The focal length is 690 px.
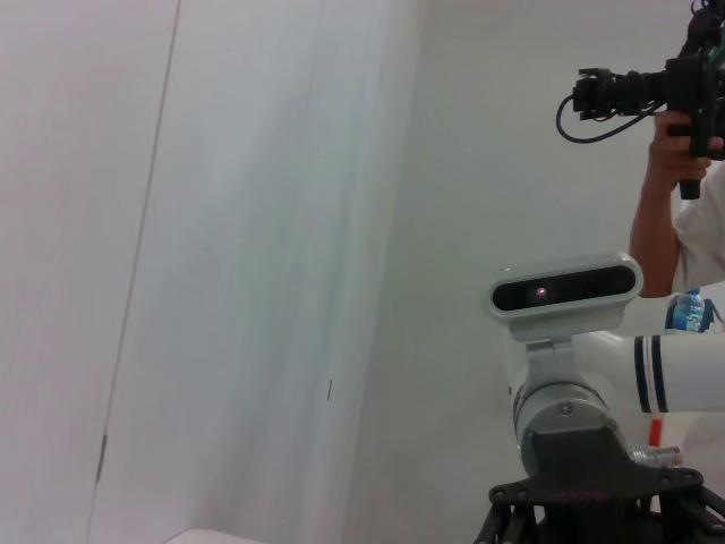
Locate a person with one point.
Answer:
(681, 215)

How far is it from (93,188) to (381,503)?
1.327 meters

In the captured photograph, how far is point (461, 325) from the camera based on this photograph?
1.680 meters

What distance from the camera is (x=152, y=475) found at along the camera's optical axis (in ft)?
2.399

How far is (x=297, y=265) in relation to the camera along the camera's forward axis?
106.5cm

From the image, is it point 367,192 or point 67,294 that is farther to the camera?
point 367,192

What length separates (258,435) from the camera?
3.357ft

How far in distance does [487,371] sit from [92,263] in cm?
124.0

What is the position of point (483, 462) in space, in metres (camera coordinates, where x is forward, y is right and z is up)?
(1.657, 0.305, -0.449)

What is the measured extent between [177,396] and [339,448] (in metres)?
0.827

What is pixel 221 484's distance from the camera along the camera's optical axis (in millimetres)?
914

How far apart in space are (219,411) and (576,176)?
3.672ft

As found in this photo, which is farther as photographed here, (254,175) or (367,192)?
(367,192)

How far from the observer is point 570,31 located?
65.38 inches

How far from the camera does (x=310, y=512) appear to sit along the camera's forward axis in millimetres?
1385

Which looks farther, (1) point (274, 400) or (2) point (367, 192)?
(2) point (367, 192)

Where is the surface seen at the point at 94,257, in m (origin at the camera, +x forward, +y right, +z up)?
(0.576, -0.216, 0.015)

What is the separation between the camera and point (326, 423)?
139.6 cm
